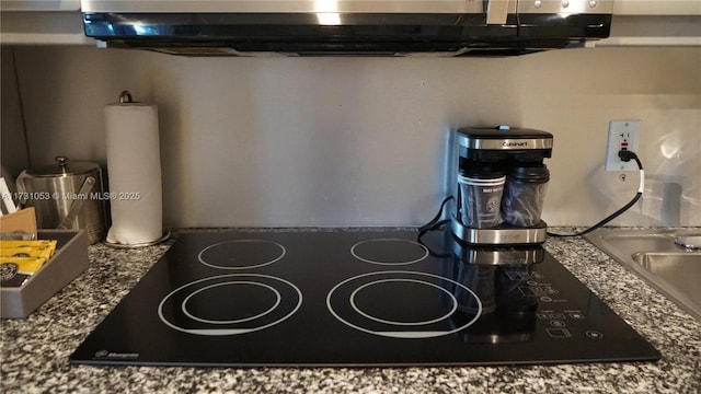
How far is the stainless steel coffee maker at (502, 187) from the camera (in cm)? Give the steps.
Opposite edges: (502, 125), (502, 265)
Physical size ≈ 29.1 cm
Size in the image = 265 - 125 = 140 px
Focal length ≈ 480 px
Distance from the camera = focal length × physical size / size in the image = 480 × 29.1 / 140 = 99.8 cm
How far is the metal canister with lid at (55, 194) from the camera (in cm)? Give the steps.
Opposite edges: (17, 198), (105, 199)
Physical size ≈ 18.1 cm
Size in the image = √((105 - 17)² + (199 - 198)²) = 88 px
Distance from the camera = focal length × physical size / size in the image = 480 × 18.1 / 88 = 98.7 cm
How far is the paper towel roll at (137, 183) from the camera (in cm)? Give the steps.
Opposite edges: (132, 102), (135, 244)
Physical size ≈ 29.6 cm
Size in the image = √((135 - 132)² + (244 - 102)²) = 142 px
Distance from the camera = focal length × physical size / size in the image = 480 × 29.6 / 142 = 100.1 cm
